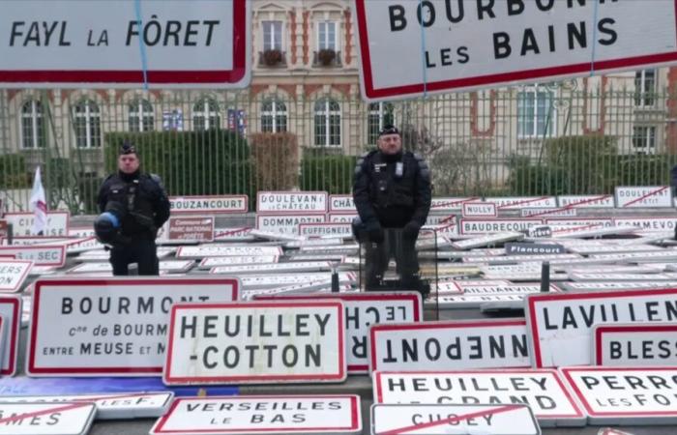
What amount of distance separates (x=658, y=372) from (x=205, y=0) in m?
3.11

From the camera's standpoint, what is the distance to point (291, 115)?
1540 centimetres

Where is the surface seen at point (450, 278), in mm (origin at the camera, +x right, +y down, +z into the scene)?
(1274, 700, 7535)

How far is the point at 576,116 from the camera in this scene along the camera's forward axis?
15312 mm

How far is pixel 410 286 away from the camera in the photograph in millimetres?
5070

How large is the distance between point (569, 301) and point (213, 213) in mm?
11308

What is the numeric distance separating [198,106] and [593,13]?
12.8 m

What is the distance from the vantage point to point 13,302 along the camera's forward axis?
4137 mm

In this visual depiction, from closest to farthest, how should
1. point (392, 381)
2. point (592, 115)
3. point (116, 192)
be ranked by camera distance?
point (392, 381) < point (116, 192) < point (592, 115)

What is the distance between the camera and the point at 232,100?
15.1m

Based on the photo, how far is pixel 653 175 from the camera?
15484 mm

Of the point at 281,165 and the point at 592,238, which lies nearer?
the point at 592,238

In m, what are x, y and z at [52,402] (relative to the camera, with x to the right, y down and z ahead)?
(-1.49, 0.97, 3.46)

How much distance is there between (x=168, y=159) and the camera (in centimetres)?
1556

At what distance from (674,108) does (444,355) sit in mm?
14023

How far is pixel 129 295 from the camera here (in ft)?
13.5

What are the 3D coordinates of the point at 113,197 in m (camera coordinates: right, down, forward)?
(-2.18, -0.19, 6.40)

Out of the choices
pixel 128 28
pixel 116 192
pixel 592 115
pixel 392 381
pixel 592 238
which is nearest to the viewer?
pixel 128 28

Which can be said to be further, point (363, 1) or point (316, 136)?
point (316, 136)

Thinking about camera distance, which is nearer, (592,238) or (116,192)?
(116,192)

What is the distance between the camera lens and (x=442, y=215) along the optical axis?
569 inches

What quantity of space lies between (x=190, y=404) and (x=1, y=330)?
1453 millimetres

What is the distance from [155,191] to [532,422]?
4.59 meters
